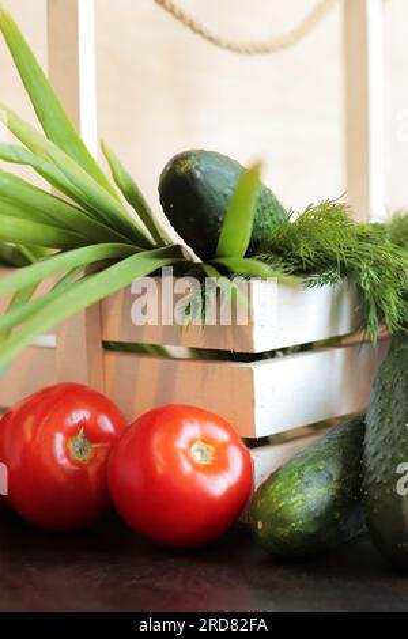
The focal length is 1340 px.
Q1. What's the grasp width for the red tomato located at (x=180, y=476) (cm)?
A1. 7.4 cm

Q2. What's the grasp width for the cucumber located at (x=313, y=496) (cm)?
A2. 5.3 cm

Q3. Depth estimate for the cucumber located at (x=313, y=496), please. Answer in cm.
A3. 68.0 cm

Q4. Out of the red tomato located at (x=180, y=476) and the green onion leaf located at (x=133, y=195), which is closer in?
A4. the red tomato

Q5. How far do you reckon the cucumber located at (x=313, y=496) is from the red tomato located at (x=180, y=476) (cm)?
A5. 6.8 cm

